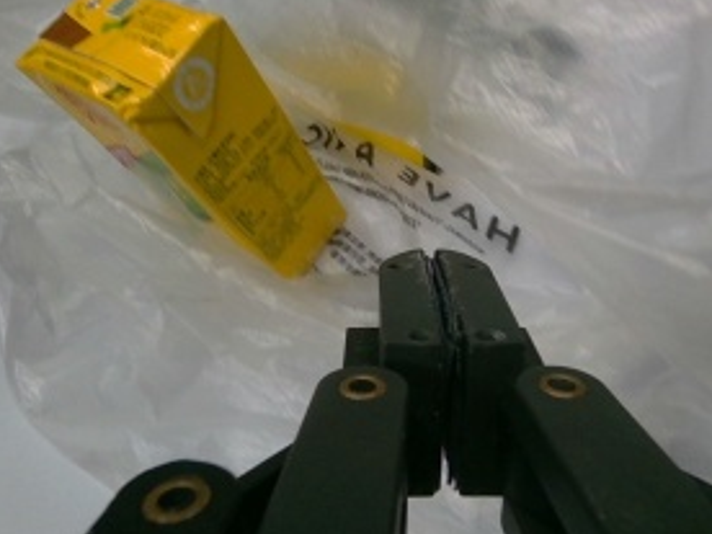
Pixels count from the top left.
Q1. I'm trying to figure out if the spot at (385, 408) or the spot at (334, 197) is closer to the camera. Which?
A1. spot at (385, 408)

Q2. what depth is the spot at (55, 279) at
Answer in inches. Number only.
A2. 11.0

Q3. What is the distance between the camera and the spot at (233, 101)? Answer in inches. Number only.
A3. 6.9

Q4. From this vantage point, how far off is the spot at (352, 499)? Answer in inches. Number only.
A4. 2.2

Q5. At what distance from the camera does the spot at (65, 429) appear? Answer in inches. Number only.
A5. 9.5

Q6. How far does the camera sit from the spot at (326, 101)? Answer in inches. Number only.
A6. 10.7

Q7. How far apart, point to point, are the spot at (55, 279) and the spot at (334, 197)? Answer in inches. Number only.
A7. 5.8

